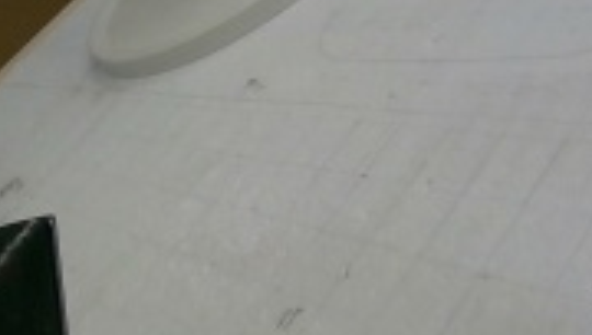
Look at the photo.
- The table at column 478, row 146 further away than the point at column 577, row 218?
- Yes
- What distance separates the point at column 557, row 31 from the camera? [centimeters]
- 23.8 cm
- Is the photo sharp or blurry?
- Somewhat blurry
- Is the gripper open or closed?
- It can't be told from this photo, as at most one dark finger or jaw is in view.
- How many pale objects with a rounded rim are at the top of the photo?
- One
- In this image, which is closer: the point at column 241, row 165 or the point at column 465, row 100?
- The point at column 465, row 100
